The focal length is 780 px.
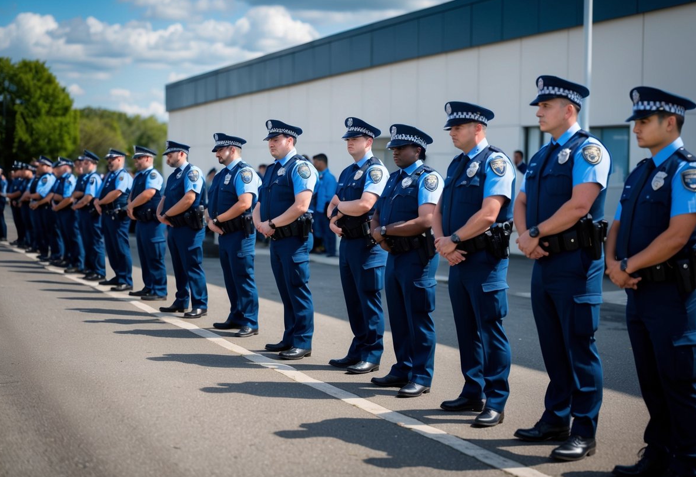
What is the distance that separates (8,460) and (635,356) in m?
3.62

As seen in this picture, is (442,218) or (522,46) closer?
(442,218)

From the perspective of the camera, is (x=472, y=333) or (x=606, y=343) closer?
(x=472, y=333)

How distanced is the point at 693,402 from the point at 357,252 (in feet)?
11.1

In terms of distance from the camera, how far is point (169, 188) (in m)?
10.1

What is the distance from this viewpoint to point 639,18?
15.7 metres

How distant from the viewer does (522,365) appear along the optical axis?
7250mm

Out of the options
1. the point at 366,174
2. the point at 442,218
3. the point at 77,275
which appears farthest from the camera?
the point at 77,275

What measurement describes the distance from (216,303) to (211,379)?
178 inches

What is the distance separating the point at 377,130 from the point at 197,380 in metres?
2.71

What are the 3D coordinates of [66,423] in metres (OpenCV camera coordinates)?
(-1.85, 1.22, 5.13)

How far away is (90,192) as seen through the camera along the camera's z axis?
44.6ft

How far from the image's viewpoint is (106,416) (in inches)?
208

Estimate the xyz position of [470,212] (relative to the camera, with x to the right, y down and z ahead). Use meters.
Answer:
(0.85, -0.18, 5.39)

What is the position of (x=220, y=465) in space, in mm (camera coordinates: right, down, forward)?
(-716, 1272, 4364)

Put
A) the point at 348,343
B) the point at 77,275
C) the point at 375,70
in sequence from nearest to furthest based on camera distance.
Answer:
the point at 348,343 < the point at 77,275 < the point at 375,70

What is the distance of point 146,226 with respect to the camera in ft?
36.5

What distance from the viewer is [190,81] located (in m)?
37.8

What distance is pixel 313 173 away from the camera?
766 centimetres

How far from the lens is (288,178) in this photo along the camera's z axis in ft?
25.2

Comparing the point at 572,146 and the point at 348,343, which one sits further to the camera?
the point at 348,343

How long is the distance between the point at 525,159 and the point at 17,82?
68.5 metres

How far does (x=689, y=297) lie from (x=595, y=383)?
0.82 m
